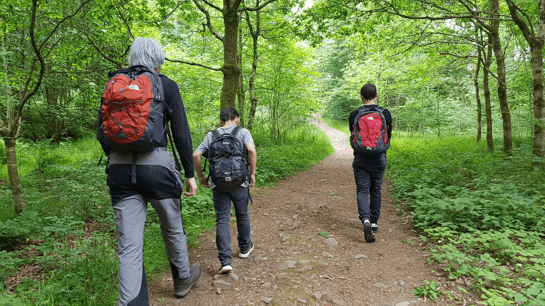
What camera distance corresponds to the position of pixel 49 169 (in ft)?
24.9

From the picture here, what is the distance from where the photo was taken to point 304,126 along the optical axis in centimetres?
1816

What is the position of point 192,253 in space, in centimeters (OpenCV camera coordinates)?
(-108, 135, 370)

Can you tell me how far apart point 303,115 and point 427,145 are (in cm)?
644

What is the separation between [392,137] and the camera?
17688mm

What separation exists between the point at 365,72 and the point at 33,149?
18603mm

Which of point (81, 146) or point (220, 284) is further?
point (81, 146)

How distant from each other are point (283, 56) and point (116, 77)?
10.2m

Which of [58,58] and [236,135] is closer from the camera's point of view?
[236,135]

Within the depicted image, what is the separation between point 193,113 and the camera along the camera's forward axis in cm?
1414

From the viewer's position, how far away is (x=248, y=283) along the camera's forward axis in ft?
9.58

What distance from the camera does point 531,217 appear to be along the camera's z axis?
3.55 metres

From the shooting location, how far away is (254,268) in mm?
3229

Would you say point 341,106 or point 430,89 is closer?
point 430,89

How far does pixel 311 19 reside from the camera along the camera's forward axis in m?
7.55

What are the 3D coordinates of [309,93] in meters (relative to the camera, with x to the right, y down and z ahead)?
(2.04, -3.22, 15.02)

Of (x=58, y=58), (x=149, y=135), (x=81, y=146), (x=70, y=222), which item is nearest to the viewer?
(x=149, y=135)

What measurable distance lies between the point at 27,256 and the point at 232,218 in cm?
279

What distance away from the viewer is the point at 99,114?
78.2 inches

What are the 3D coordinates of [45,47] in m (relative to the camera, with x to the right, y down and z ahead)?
(-4.90, -2.28, 5.95)

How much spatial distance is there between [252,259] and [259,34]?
796 cm

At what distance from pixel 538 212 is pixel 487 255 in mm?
1464

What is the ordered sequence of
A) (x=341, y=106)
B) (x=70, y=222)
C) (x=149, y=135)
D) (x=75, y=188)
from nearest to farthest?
(x=149, y=135)
(x=70, y=222)
(x=75, y=188)
(x=341, y=106)
